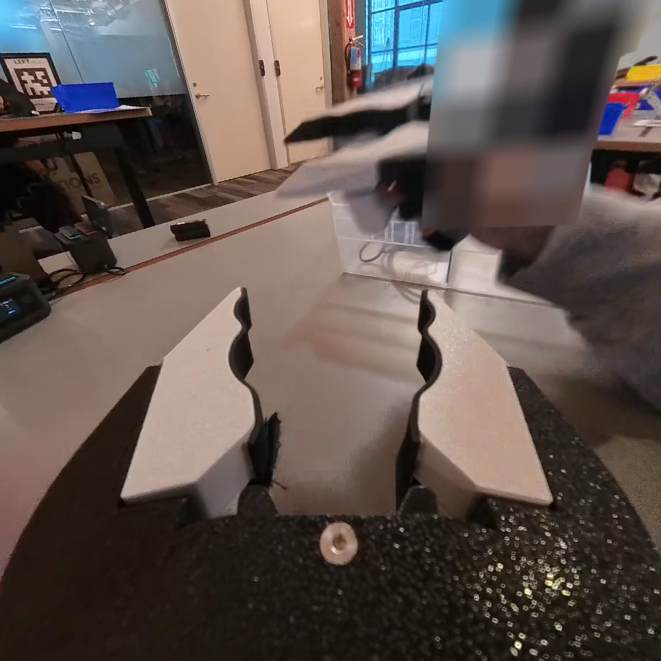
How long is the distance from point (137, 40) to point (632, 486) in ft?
14.516

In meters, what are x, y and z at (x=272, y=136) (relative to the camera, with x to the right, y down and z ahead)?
(-0.774, -2.603, 4.182)

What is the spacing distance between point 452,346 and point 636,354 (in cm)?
19.8

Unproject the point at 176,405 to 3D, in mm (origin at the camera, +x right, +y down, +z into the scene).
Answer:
(-37, 18, 79)

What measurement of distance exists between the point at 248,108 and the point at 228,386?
4.837 metres

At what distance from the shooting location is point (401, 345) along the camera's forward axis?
0.987ft

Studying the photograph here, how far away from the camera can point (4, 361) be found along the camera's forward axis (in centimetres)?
32.0

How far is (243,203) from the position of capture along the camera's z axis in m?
0.716

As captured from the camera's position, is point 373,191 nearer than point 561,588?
No

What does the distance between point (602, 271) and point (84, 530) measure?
0.264m

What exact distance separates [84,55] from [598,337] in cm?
420.0

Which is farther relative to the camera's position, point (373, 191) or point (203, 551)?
point (373, 191)

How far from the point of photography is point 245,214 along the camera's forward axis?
64.5 centimetres

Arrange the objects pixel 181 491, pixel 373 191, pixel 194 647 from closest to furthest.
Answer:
pixel 194 647 < pixel 181 491 < pixel 373 191

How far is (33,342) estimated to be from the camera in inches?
13.47

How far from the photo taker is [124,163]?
169.9cm

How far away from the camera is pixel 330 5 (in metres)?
2.887

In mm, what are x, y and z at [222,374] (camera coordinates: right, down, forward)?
(-29, 11, 88)

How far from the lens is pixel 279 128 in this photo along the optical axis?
4224 millimetres

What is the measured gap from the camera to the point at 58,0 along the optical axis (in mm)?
2521

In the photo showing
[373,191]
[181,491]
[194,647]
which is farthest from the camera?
[373,191]

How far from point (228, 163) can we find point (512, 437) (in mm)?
4675

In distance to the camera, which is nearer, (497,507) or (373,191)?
(497,507)
